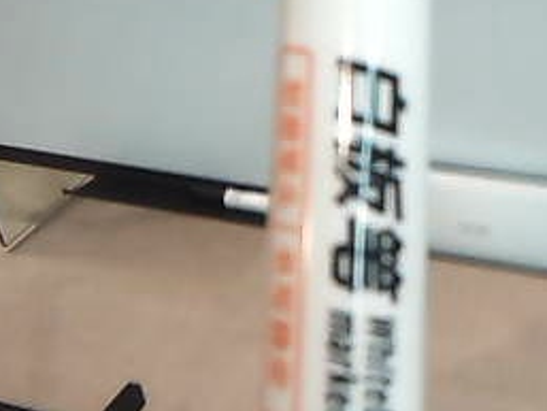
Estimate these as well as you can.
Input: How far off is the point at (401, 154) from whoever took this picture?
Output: 9.3 centimeters
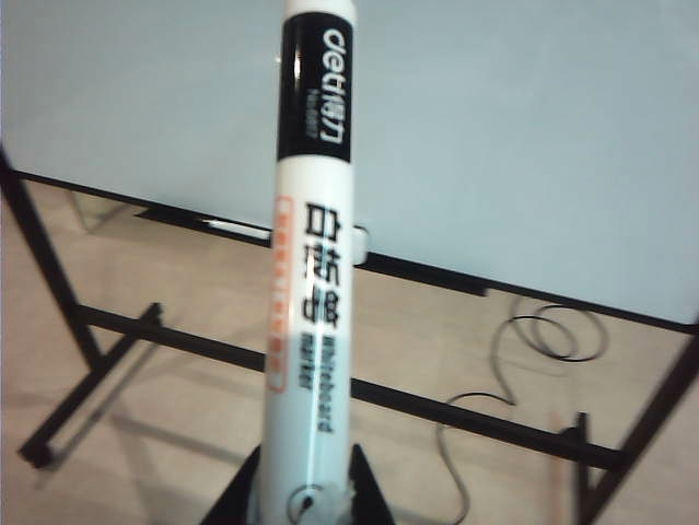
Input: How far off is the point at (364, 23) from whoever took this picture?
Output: 57.9 centimeters
